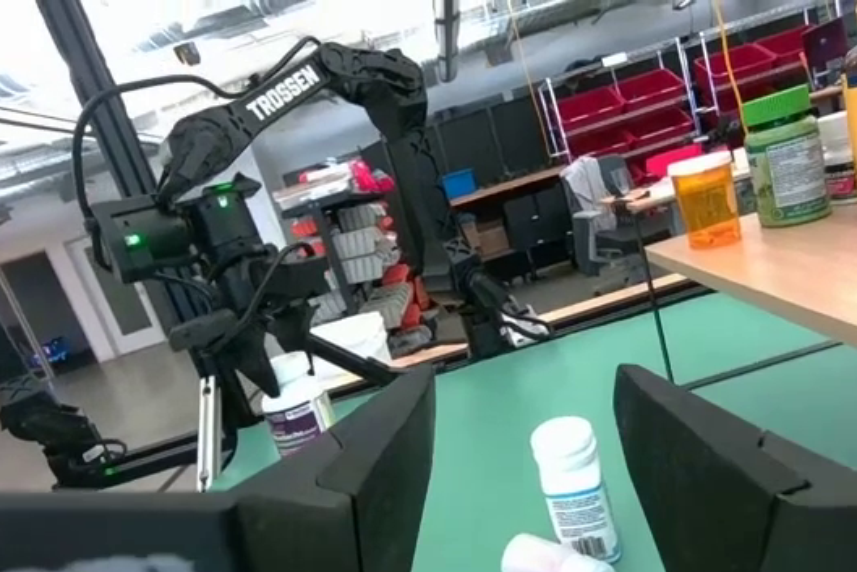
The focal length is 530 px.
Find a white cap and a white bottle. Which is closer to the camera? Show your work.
White cap: pixel (707, 162), depth ≈ 39.0 cm
White bottle: pixel (562, 439), depth ≈ 32.0 cm
Comparison: 32.0 < 39.0
Closer: white bottle
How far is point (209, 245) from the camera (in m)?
0.509
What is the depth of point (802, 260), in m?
0.310
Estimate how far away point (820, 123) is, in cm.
39.5
